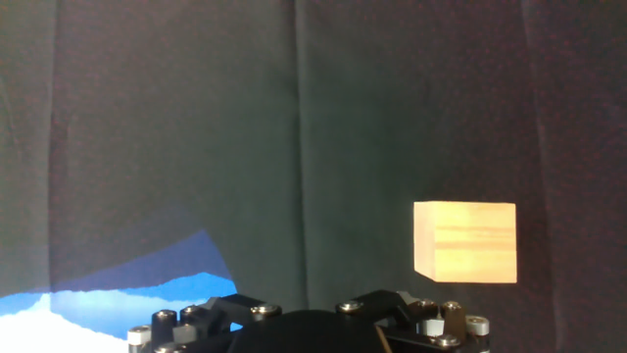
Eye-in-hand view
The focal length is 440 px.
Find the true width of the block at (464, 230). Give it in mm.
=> 78 millimetres.
